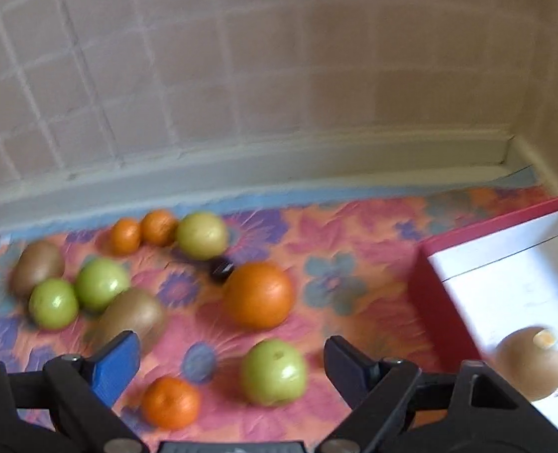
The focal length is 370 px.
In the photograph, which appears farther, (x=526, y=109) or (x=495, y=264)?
(x=526, y=109)

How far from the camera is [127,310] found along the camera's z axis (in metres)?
0.26

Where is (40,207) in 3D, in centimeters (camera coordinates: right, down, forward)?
(-31.0, -2.9, 41.6)

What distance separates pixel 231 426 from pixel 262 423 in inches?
0.85

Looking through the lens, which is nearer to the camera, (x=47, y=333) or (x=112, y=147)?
(x=47, y=333)

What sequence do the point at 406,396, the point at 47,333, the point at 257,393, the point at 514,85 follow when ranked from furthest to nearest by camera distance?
the point at 514,85
the point at 47,333
the point at 257,393
the point at 406,396

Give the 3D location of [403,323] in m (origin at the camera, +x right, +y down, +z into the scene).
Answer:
(0.103, 0.077, 0.284)

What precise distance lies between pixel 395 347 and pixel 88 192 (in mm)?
380

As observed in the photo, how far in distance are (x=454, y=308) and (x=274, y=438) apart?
15.0cm

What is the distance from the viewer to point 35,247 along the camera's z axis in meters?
0.31

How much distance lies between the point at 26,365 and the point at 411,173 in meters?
0.47

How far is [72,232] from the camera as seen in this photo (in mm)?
383

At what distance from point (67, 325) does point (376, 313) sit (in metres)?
0.27

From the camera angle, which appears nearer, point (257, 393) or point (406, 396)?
point (406, 396)

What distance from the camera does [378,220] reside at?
36.1cm

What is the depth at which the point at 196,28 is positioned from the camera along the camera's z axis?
0.32m

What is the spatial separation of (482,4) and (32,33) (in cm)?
47.1

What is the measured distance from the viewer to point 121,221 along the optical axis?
345 mm

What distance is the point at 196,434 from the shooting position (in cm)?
23.0

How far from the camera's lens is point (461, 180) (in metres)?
0.43

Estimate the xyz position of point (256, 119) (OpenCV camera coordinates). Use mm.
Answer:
(-23, -117, 396)

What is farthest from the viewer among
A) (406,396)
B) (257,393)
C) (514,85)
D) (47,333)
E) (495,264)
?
(514,85)

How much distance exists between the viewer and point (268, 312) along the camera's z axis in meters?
0.26
